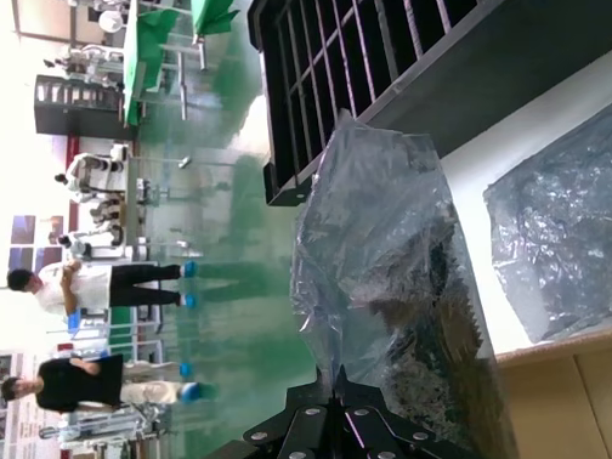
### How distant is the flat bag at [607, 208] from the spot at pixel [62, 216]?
7.90 meters.

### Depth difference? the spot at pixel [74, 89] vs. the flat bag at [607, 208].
6.61 meters.

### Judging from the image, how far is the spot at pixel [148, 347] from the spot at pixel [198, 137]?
3.03 meters.

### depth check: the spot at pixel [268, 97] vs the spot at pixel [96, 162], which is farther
The spot at pixel [96, 162].

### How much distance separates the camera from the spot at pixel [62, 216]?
7.23 meters.

